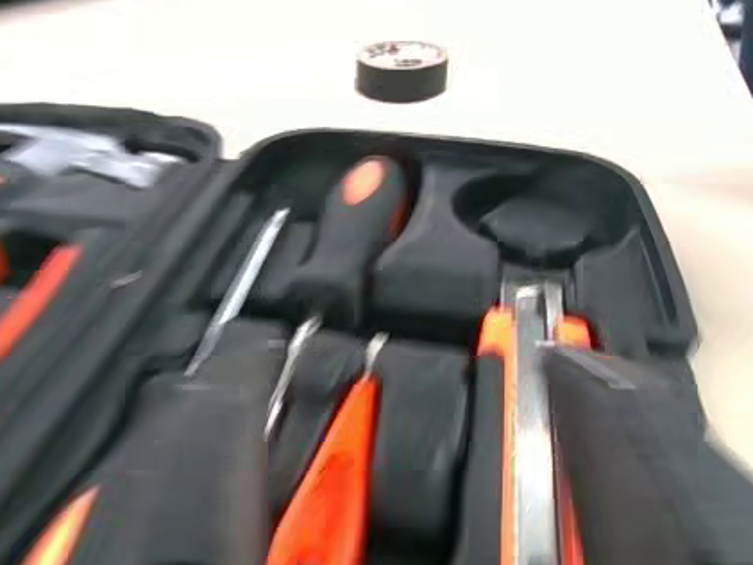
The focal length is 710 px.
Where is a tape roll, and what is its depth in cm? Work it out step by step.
Pixel: (403, 72)
Opposite edges: (356, 71), (446, 71)
Span in the image = 446 - 356 = 90 px
Real span ≈ 4.7 cm
Depth = focal length × real span / span in the image = 710 × 4.7 / 90 = 37.1 cm
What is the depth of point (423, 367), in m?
0.168
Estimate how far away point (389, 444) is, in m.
0.149
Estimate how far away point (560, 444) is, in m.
0.114
